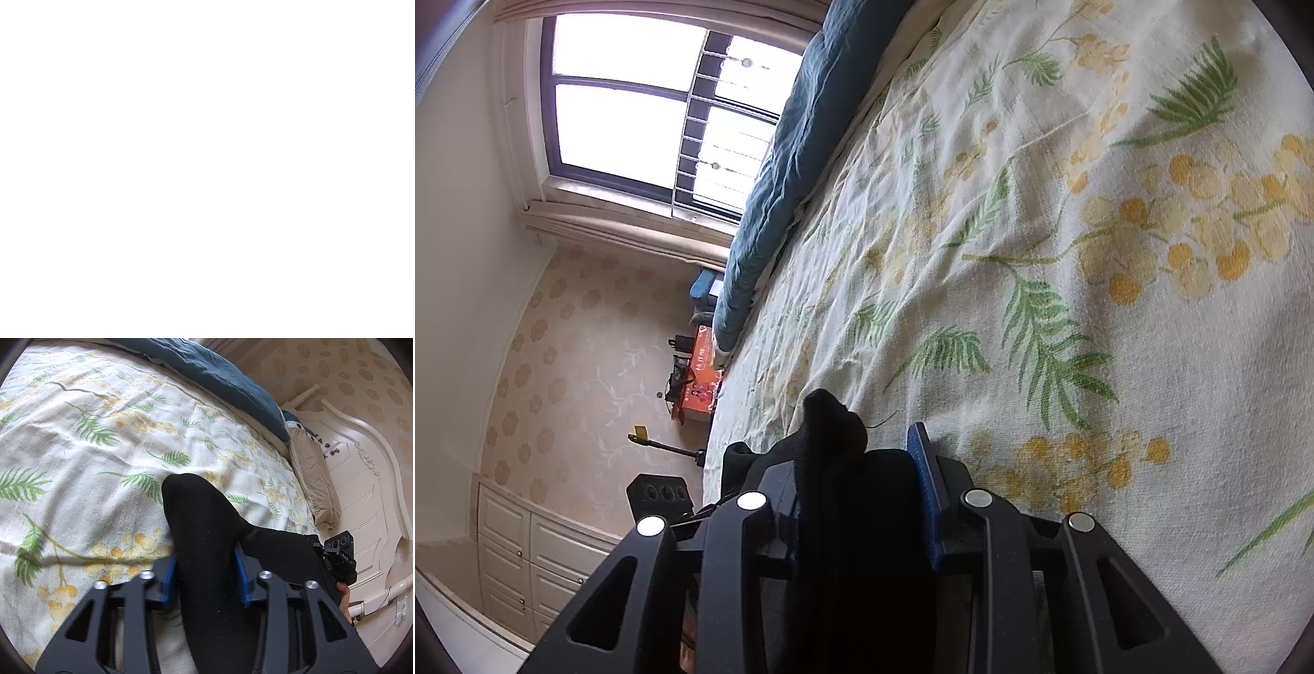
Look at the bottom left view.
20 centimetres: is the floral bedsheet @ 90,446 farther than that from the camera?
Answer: no
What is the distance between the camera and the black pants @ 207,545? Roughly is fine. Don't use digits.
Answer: ten centimetres
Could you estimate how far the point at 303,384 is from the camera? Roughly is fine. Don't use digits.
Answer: eighty-five centimetres
